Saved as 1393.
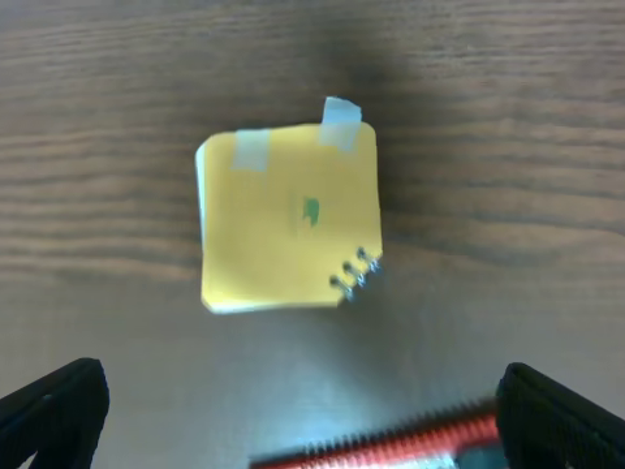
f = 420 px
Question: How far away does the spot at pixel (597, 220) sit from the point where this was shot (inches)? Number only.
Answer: 7.6

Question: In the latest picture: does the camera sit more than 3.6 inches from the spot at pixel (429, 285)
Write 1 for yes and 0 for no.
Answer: 1

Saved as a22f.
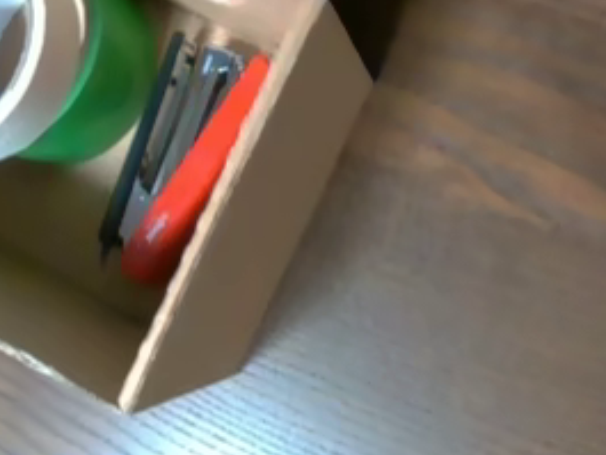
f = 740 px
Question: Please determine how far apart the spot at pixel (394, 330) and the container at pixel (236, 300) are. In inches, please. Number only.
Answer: 2.8

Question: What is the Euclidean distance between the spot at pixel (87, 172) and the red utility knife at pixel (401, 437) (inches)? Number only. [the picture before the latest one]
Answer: 8.0

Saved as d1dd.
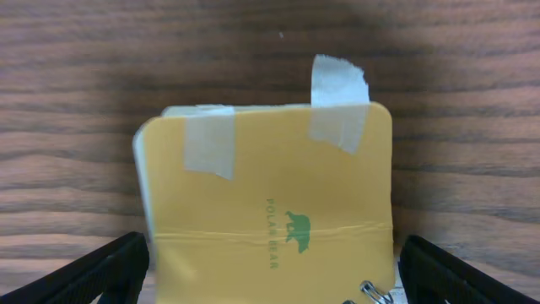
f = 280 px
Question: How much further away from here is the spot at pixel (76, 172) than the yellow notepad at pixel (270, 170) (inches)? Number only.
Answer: 1.0

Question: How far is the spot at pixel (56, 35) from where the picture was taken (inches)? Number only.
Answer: 4.3

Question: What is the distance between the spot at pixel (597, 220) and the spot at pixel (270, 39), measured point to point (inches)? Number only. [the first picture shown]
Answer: 7.1

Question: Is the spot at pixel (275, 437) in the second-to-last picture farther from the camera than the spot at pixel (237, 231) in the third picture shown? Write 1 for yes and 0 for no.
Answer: 1

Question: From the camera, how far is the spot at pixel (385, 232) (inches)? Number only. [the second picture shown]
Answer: 11.7

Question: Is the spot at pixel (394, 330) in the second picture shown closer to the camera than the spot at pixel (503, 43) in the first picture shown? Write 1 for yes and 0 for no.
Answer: 0

